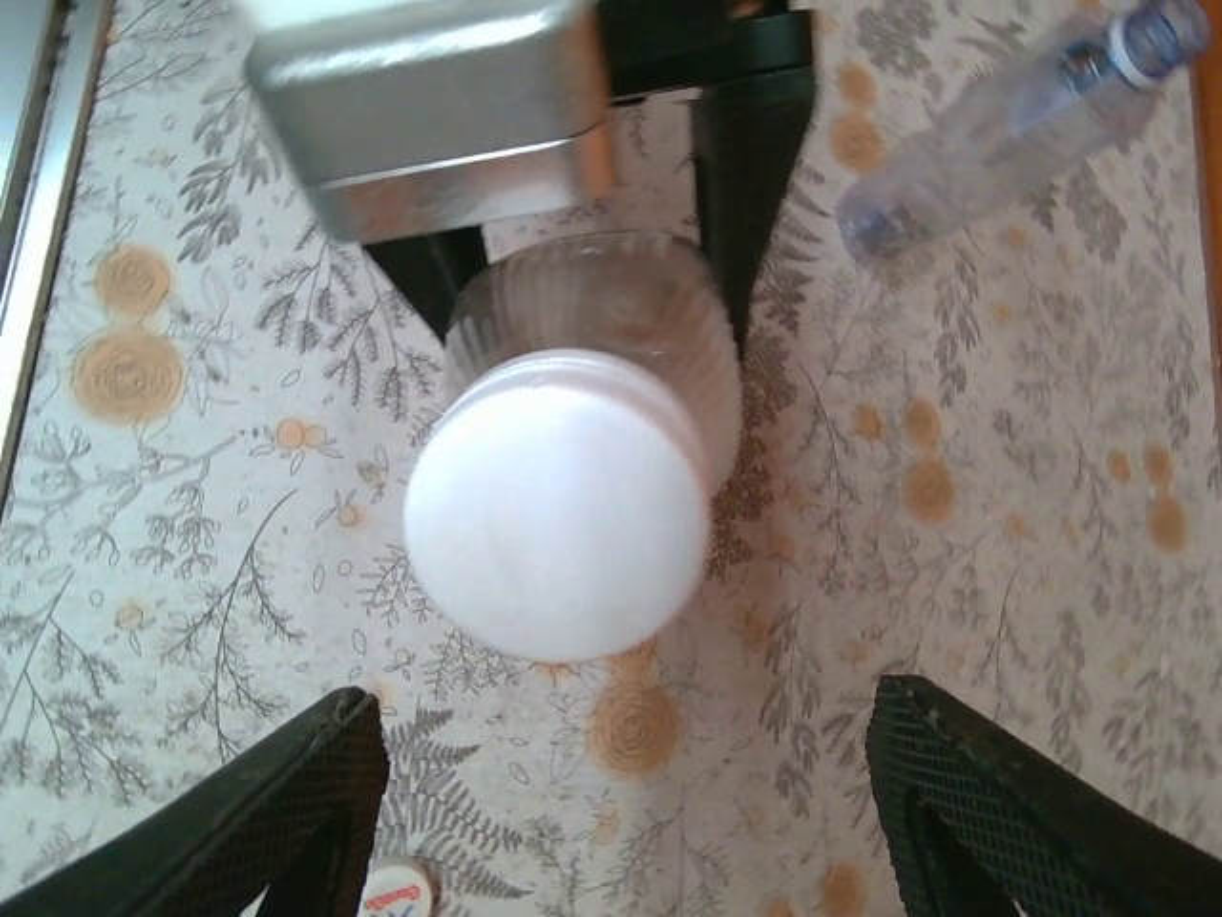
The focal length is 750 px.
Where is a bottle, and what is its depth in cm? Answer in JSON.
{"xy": [1072, 96], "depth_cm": 29.9}
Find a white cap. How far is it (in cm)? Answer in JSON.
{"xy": [558, 511], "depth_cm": 8.8}
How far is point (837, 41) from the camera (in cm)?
46.0
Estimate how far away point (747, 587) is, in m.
0.380
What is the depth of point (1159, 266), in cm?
53.6
